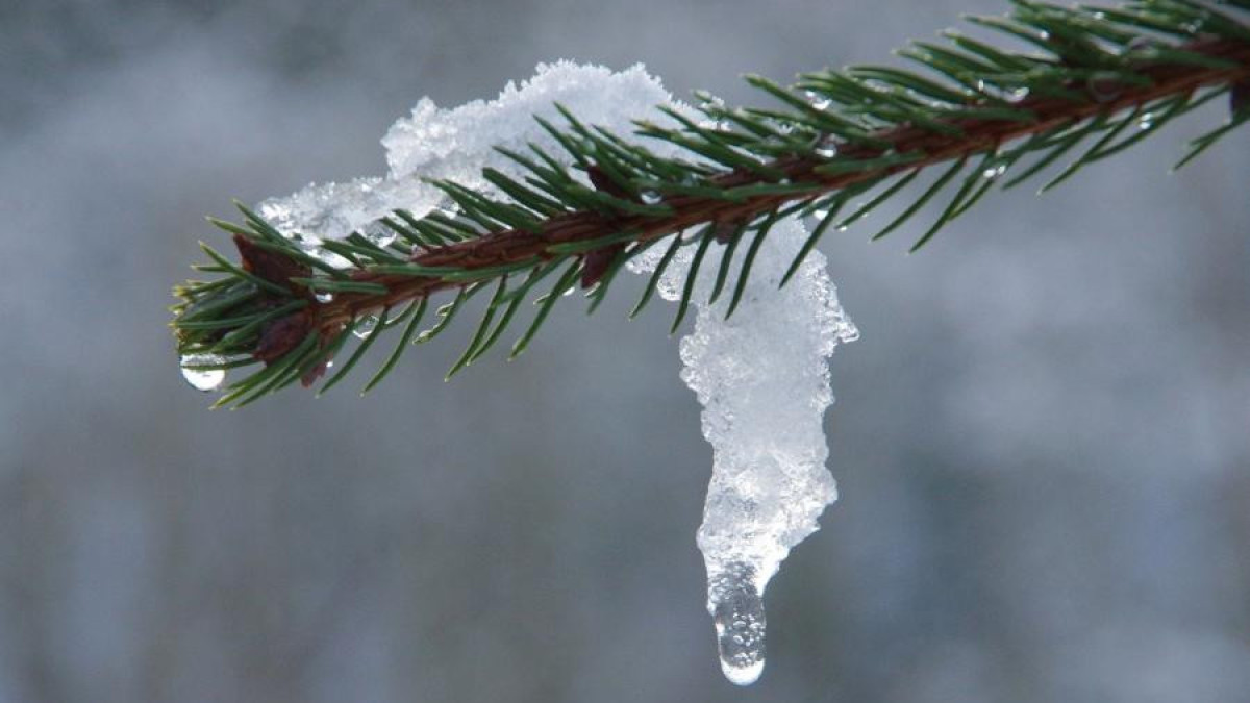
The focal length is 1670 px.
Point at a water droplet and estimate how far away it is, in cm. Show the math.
Position in the image: (738, 623)
Opposite edges: (731, 565), (745, 684)
Size in the image = √((745 - 731)² + (684 - 565)²) = 120 px
Actual size ≈ 1.3 cm
Distance = focal length · actual size / size in the image = 1670 · 1.3 / 120 = 18.1 cm
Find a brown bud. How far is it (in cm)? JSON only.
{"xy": [270, 262], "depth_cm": 14.8}
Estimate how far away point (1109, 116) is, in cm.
13.6
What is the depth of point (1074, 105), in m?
0.136
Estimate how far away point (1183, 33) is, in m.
0.134
